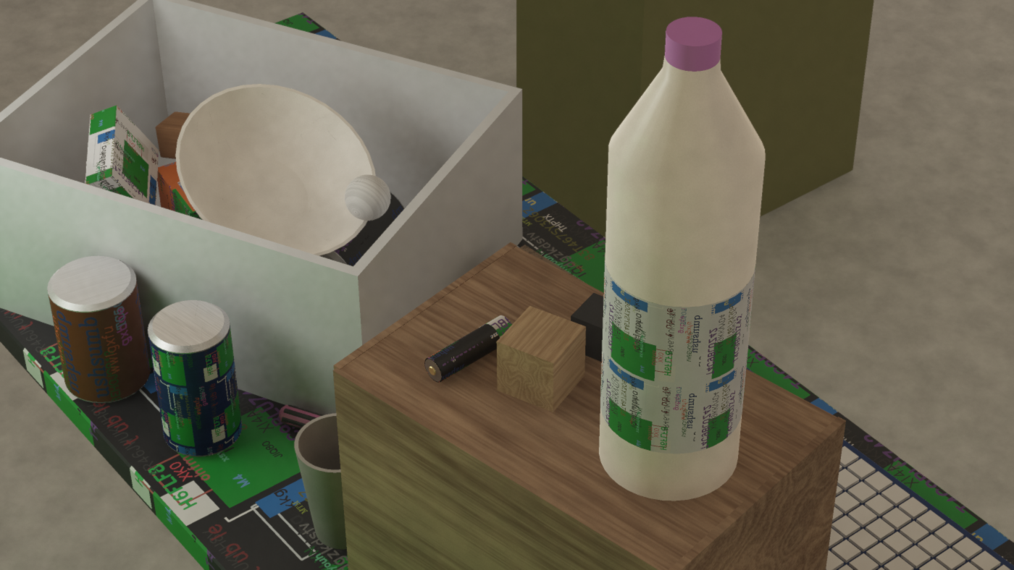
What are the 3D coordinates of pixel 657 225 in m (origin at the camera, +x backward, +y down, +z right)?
(-1.122, -0.033, 0.083)

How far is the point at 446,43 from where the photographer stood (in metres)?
3.913

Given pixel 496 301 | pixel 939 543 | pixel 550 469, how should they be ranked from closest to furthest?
1. pixel 550 469
2. pixel 496 301
3. pixel 939 543

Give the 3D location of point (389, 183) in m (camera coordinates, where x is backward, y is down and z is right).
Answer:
(-1.949, -0.098, -0.113)

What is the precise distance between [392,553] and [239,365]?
15.02 inches

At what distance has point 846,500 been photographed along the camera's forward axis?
5.338 feet

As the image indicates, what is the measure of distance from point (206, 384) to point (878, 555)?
55.3 cm

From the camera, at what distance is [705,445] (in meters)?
1.227

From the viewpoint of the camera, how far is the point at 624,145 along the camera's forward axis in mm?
1123

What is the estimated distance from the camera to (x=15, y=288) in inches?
71.74

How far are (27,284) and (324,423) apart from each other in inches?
14.75

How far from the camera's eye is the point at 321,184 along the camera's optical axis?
181.0 centimetres

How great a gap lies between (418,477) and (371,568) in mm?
134

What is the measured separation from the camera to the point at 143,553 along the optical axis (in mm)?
2863

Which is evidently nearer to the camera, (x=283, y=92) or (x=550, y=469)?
(x=550, y=469)

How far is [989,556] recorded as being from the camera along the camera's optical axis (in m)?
1.578

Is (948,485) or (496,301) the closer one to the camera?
(496,301)
